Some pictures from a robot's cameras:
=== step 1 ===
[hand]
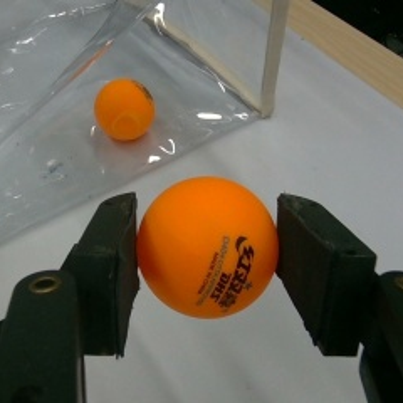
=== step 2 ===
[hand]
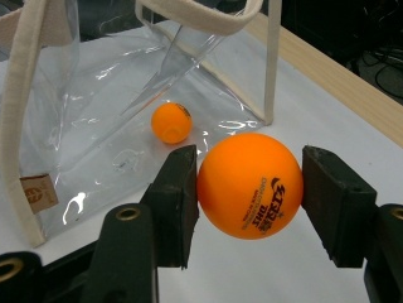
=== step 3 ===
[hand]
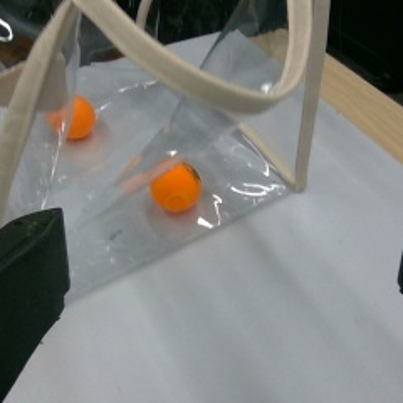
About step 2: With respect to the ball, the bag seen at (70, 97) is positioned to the left in the frame.
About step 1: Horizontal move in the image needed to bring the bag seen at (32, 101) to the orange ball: right.
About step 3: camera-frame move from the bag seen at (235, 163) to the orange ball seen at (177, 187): 4.9 centimeters to the left, 2.4 centimeters down and 6.2 centimeters back
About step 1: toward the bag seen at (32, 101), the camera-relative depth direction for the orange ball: farther
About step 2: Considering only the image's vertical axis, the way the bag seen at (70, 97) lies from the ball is up.
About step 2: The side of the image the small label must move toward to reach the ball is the right.
